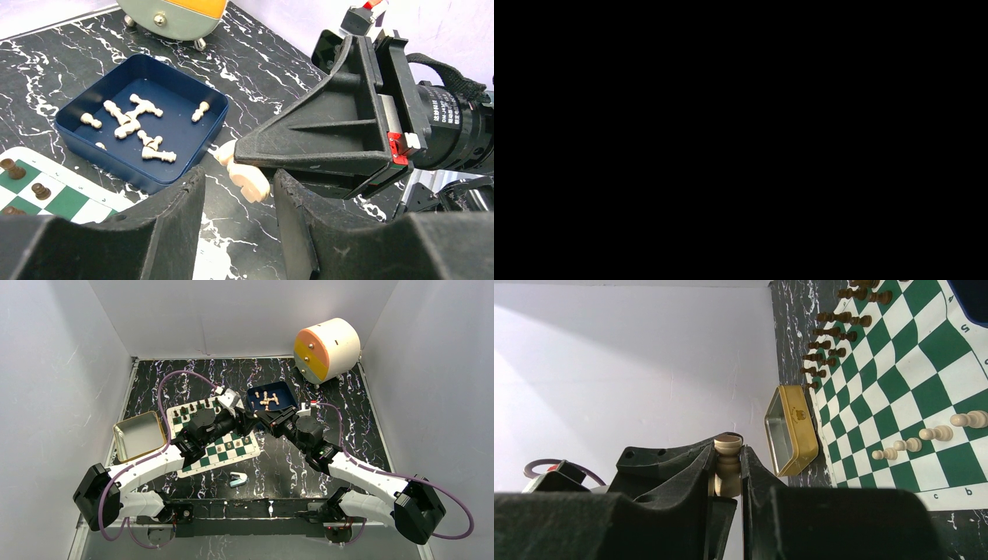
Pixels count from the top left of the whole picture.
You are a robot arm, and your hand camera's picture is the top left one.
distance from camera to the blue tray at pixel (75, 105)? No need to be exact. about 0.35 metres
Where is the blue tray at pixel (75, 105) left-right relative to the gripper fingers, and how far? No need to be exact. 0.23 metres to the left
